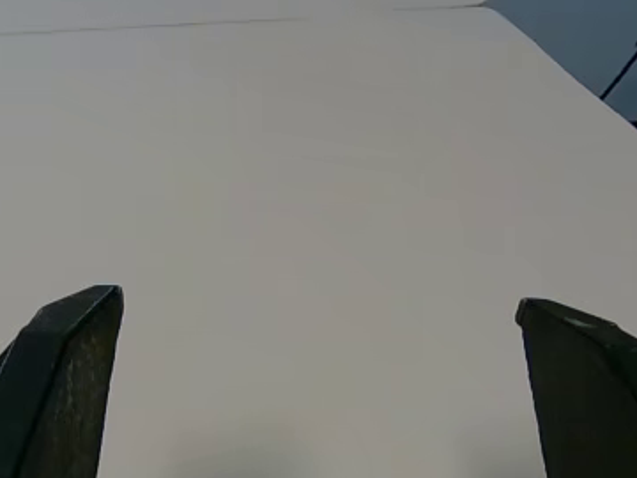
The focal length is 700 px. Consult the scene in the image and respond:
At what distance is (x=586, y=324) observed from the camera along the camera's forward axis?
0.352ft

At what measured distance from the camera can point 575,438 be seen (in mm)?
104

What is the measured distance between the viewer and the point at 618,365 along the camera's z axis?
0.316 ft

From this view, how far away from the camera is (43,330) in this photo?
0.285 ft

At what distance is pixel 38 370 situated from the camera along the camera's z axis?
8.0 centimetres

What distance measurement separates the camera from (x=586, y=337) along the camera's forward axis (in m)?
0.104

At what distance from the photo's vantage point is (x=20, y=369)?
8.0cm
